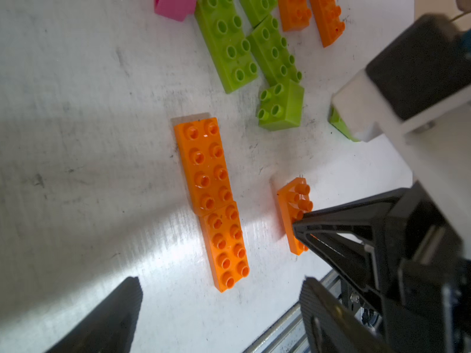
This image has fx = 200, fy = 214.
To avoid the green cube at (280, 113), the gripper should sidestep left.
the on-screen vertical direction for getting the green cube at (280, 113) to the lime green studded plastic brick at (219, 20) is up
